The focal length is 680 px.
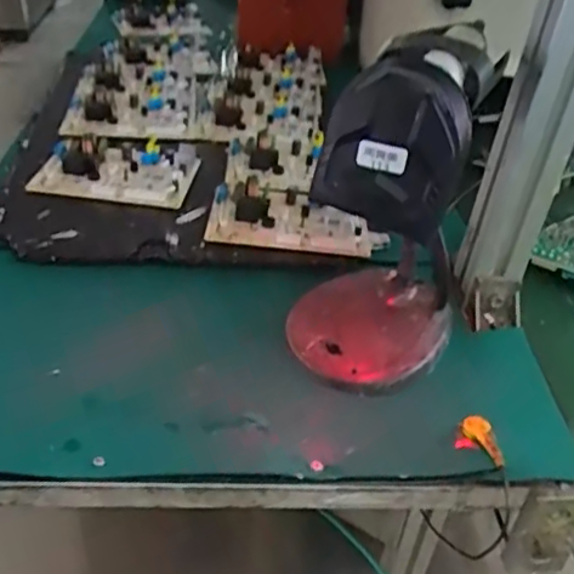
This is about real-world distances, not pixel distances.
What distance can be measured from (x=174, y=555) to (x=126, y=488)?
982mm

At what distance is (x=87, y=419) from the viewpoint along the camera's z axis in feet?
1.39

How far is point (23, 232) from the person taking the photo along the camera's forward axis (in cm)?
54.4

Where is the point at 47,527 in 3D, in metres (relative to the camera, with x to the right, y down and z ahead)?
(-0.426, 0.429, 1.220)

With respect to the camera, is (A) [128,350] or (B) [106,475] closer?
(B) [106,475]

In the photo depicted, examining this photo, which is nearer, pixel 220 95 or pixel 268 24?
pixel 220 95

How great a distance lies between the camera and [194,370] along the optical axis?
0.45 meters

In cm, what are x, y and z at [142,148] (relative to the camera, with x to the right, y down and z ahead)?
(-14.3, -13.7, 67.1)

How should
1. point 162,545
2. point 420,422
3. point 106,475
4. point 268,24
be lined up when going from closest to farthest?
point 106,475, point 420,422, point 268,24, point 162,545

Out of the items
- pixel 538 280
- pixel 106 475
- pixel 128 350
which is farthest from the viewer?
pixel 538 280

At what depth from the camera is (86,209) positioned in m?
0.59

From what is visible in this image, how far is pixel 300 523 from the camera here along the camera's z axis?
1312 mm

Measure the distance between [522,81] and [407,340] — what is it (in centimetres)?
19.1

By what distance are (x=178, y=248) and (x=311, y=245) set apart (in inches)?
4.33

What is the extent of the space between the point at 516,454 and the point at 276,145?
401 millimetres

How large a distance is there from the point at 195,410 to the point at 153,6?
84.9 cm

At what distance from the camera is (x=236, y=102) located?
79.0 cm

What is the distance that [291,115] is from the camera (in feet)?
2.58

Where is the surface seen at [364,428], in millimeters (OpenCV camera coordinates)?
(49, 89, 423)

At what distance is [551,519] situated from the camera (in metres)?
0.42

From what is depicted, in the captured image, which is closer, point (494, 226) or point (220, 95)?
point (494, 226)

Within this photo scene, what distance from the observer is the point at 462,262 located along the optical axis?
541 mm

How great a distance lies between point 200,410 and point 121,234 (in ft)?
0.65
